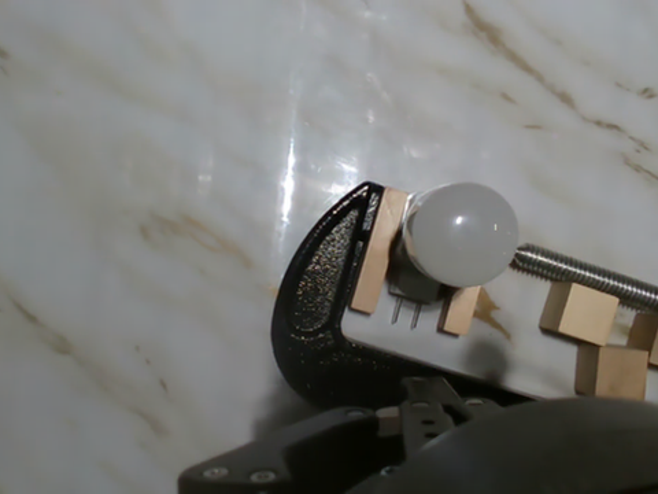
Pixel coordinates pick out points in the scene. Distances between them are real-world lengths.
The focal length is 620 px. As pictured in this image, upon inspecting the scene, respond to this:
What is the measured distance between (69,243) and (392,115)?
21.7 centimetres

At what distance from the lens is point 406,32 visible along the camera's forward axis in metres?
0.40

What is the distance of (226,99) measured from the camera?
0.39m

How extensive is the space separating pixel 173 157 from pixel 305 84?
95 millimetres

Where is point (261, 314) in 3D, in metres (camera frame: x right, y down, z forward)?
(-0.042, 0.042, 0.385)

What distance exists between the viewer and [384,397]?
14.65 inches

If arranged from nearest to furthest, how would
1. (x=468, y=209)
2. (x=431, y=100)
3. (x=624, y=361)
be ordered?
(x=468, y=209) < (x=624, y=361) < (x=431, y=100)

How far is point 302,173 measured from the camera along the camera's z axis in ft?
1.28

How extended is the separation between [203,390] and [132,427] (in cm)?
4.9

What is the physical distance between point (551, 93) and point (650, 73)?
0.07m

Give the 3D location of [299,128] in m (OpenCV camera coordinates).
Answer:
(-0.019, -0.075, 0.391)

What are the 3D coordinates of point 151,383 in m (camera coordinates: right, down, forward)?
(-0.109, 0.084, 0.381)

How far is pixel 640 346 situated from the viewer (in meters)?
0.38

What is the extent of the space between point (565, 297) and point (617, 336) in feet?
0.18

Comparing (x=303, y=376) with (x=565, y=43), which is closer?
(x=303, y=376)

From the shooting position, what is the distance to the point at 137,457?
37.9 centimetres

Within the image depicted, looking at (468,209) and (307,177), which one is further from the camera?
(307,177)

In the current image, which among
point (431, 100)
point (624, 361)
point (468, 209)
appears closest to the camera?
point (468, 209)

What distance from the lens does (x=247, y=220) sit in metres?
0.39

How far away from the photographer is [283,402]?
1.257 feet

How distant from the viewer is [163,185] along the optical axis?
1.266ft

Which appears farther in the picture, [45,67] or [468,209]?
[45,67]

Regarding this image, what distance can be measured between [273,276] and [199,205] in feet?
0.21
